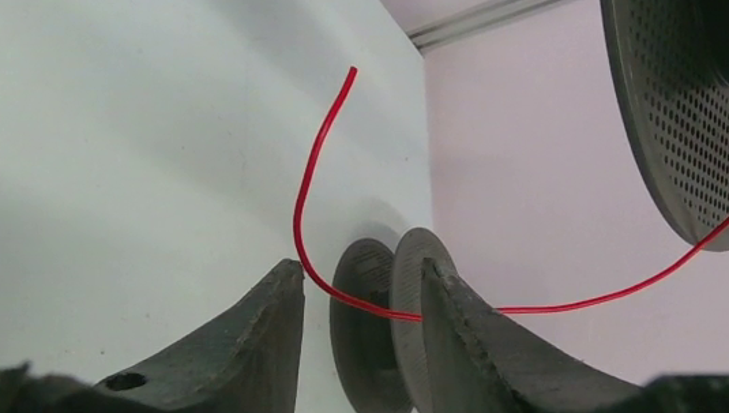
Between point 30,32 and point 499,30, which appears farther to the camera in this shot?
point 499,30

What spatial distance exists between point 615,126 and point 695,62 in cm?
62.7

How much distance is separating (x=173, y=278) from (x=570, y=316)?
50.3 centimetres

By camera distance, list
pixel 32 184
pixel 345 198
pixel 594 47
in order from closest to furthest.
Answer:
pixel 32 184, pixel 345 198, pixel 594 47

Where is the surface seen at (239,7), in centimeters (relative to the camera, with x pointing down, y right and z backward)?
(-17.6, -11.1, -51.6)

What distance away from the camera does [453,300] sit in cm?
11.0

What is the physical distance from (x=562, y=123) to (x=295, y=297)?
2.456ft

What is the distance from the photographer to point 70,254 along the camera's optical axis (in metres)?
0.326

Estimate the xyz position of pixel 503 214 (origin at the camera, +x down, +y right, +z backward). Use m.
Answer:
(0.011, 0.189, -0.798)

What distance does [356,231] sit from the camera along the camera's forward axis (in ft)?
2.039

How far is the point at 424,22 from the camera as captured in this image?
94.6 cm

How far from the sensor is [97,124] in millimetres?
359

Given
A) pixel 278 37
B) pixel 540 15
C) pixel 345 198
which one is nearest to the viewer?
pixel 278 37

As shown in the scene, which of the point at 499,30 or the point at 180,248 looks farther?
the point at 499,30

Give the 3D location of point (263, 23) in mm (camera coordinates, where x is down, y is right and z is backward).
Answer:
(-171, -94, -546)

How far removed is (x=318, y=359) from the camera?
0.514 m

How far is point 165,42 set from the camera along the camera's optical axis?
427 mm

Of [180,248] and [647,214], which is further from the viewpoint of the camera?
[647,214]

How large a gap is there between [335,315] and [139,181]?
236 mm

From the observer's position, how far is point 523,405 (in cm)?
6.1

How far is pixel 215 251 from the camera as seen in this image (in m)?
0.429

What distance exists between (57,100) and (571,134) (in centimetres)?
64.3

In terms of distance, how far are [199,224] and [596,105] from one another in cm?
58.2
